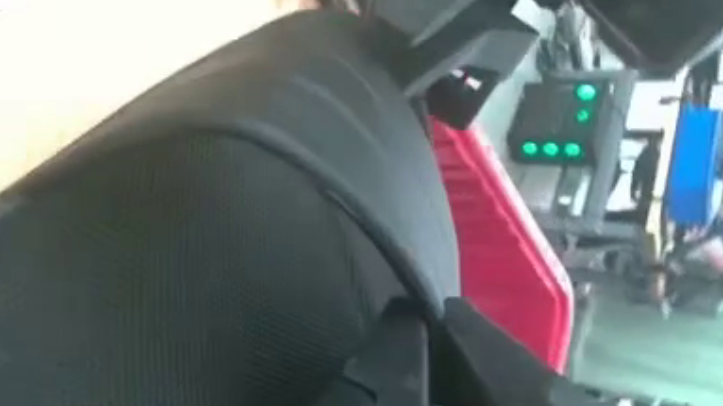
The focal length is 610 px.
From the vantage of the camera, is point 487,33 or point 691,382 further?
point 691,382

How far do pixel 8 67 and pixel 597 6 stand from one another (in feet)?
1.102

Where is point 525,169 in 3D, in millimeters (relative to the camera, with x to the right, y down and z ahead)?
(986, -202, 3699)

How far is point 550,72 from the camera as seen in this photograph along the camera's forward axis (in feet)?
12.490

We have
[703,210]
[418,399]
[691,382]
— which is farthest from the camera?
[691,382]

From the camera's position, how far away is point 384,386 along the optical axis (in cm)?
7.0

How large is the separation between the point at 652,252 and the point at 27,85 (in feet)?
10.790

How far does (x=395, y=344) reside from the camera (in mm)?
83

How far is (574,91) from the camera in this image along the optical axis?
140.08 inches

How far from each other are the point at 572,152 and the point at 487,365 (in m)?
3.575

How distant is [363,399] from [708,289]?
13.621ft

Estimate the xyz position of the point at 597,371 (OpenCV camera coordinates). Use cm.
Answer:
(172.8, 123.1, 443.8)

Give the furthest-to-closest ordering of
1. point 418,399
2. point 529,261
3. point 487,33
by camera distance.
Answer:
point 529,261, point 487,33, point 418,399

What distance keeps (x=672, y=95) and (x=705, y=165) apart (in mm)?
586

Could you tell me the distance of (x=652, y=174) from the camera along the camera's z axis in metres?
3.237

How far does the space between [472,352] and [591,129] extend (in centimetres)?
359.4

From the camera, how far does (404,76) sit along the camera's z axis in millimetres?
172

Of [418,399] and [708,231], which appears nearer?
[418,399]

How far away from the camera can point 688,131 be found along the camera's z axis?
10.736ft

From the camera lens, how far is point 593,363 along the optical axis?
14.650 ft

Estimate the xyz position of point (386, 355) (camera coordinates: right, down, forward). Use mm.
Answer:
(3, 20, 79)

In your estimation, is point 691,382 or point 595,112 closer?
point 595,112

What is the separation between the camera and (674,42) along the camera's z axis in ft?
0.699
